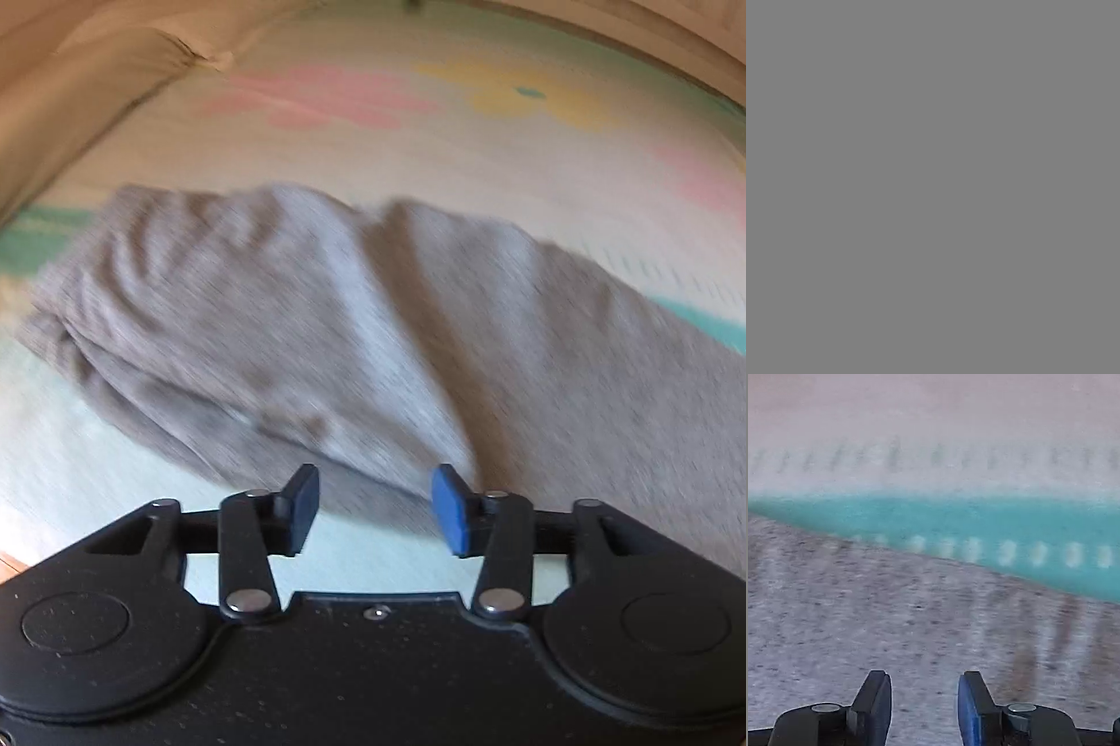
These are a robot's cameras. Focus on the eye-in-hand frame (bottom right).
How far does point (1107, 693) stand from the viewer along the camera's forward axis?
221 mm

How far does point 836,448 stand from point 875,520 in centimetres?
7.8

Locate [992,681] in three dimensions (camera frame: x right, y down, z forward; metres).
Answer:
(0.027, 0.055, 0.231)

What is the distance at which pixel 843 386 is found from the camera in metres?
0.402

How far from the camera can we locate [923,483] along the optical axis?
322 millimetres

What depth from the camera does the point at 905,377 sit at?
0.399m

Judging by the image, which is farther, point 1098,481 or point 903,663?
point 1098,481

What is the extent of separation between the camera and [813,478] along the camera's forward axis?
13.23 inches

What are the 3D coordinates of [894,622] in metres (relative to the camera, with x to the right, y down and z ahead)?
(-0.020, 0.031, 0.257)

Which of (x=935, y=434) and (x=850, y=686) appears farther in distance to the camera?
(x=935, y=434)

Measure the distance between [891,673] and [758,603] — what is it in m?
0.086

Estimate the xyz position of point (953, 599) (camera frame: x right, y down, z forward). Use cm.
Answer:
(1.0, 2.0, 25.9)

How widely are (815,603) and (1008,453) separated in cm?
15.7

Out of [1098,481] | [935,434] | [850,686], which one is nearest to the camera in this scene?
[850,686]

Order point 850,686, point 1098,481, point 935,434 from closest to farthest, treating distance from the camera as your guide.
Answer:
1. point 850,686
2. point 1098,481
3. point 935,434

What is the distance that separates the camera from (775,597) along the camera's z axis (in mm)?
269

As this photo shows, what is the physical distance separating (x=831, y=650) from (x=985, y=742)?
0.167 meters

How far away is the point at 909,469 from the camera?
1.083 feet

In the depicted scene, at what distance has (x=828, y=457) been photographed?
13.70 inches

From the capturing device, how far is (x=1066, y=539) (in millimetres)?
283

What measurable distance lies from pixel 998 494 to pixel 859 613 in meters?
0.112

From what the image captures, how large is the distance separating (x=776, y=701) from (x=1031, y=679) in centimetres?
12.1

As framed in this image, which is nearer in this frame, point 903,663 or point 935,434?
point 903,663
